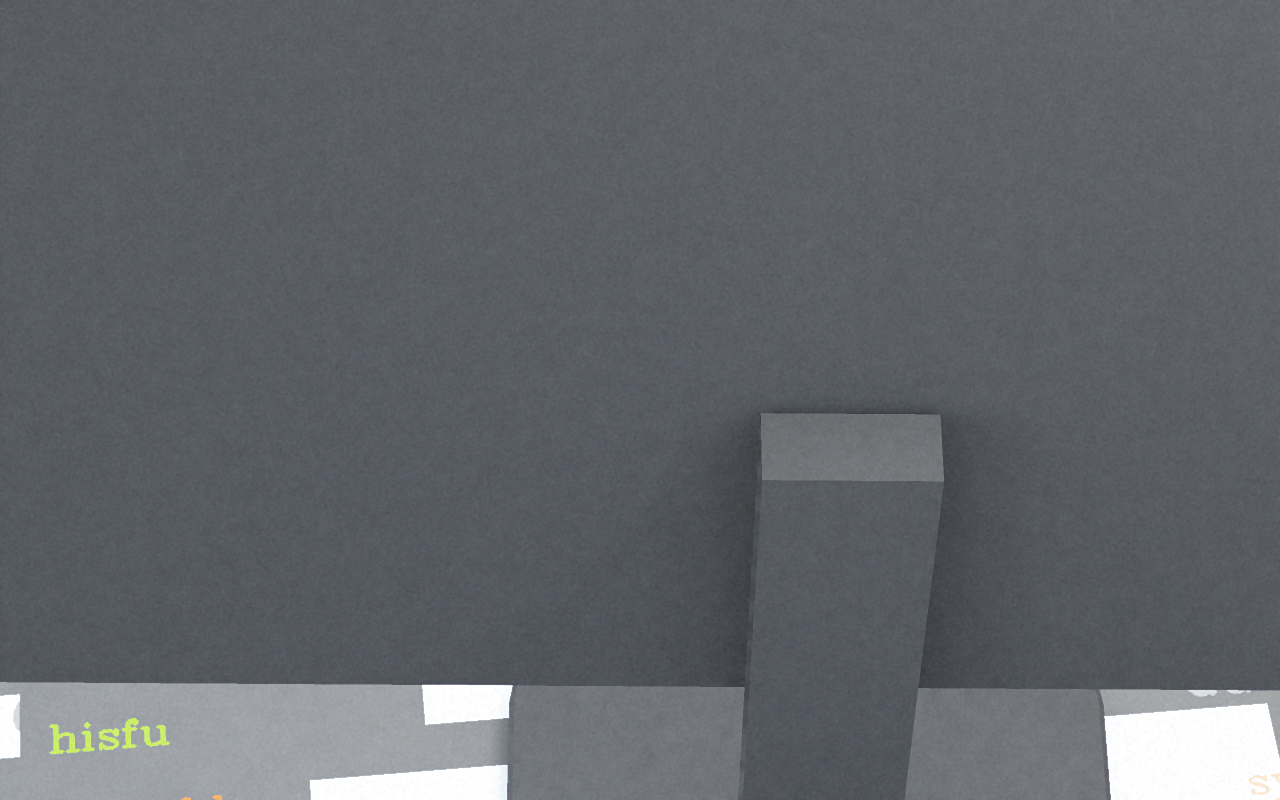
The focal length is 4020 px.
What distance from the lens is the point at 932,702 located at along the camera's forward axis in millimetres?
1485

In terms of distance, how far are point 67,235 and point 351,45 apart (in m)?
0.12

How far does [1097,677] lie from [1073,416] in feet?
0.50

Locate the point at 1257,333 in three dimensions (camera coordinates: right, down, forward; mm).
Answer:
(184, -20, 1198)

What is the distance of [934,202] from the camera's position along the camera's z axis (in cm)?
114.9

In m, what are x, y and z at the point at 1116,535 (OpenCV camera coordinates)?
(0.152, 0.043, 1.285)

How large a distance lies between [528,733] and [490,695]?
0.094ft

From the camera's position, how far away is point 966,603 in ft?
4.32

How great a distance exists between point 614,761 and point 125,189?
0.40 meters

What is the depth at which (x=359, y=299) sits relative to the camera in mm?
1186

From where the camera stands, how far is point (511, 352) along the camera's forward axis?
3.958 ft

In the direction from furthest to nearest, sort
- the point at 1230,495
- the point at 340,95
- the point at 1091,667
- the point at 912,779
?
1. the point at 912,779
2. the point at 1091,667
3. the point at 1230,495
4. the point at 340,95

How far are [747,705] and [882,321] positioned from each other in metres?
0.18

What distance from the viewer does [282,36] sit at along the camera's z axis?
42.96 inches

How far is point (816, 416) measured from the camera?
122.8cm

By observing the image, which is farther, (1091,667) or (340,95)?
(1091,667)

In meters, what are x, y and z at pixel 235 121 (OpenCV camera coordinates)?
(-0.113, -0.078, 1.120)

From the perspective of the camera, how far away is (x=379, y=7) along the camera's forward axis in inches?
42.58

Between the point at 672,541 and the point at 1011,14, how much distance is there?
268 millimetres

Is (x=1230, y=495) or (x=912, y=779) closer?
(x=1230, y=495)

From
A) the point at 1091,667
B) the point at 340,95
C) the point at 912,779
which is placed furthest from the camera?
the point at 912,779

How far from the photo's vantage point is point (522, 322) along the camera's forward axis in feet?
3.92
